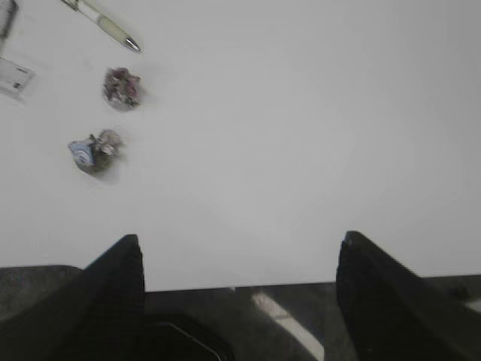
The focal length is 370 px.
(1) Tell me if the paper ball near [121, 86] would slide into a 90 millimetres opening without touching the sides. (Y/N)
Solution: Y.
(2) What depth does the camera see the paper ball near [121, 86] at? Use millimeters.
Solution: 319
